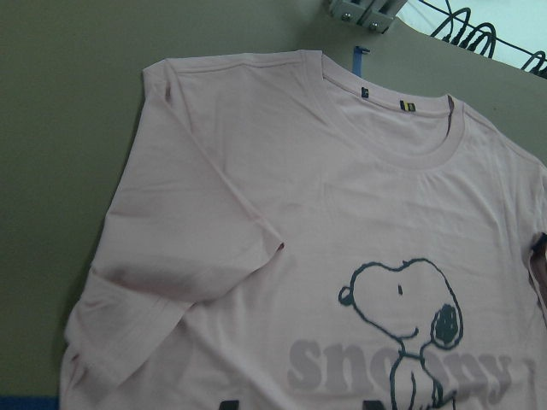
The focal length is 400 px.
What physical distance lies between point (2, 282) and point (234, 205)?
0.522ft

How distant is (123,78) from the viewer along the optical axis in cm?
31.4

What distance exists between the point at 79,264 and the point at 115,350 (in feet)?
0.203

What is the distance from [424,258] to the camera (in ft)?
1.173

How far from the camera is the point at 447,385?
320 mm

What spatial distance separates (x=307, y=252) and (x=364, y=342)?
83 mm

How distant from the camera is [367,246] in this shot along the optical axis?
34.1 centimetres

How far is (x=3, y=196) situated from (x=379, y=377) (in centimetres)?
29.5

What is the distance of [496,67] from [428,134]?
16.9 centimetres

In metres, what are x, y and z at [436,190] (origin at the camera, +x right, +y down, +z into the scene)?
(0.159, -0.017, 0.389)

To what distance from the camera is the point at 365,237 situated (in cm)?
34.3

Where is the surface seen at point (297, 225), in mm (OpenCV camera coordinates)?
(19, 14, 324)

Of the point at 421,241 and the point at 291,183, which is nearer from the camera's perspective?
the point at 291,183

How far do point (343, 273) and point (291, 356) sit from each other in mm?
78

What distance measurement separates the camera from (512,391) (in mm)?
342

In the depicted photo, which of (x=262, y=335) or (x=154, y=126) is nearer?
(x=262, y=335)

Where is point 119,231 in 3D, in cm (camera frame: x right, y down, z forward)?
(-10.6, 1.6, 27.2)

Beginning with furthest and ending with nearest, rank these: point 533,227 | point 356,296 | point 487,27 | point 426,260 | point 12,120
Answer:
point 487,27, point 533,227, point 426,260, point 356,296, point 12,120

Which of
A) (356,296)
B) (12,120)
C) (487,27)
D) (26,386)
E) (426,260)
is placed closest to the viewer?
(26,386)

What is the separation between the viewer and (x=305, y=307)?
0.994 feet

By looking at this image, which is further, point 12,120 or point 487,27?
point 487,27

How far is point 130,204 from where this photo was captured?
0.282m

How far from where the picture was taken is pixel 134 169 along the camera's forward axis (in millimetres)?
292
